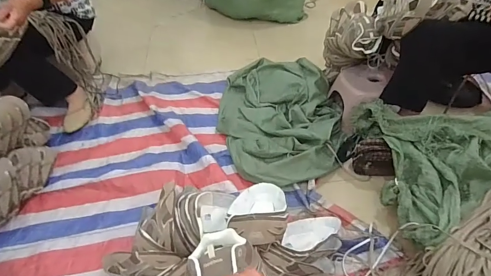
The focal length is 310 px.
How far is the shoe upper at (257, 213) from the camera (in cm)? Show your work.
Edges: (259, 183), (259, 245)
Physical size: about 17.8 cm
Size in the image = 245 - 183 = 62 px
Distance = focal length * physical size / size in the image = 310 * 17.8 / 62 = 89.0 cm
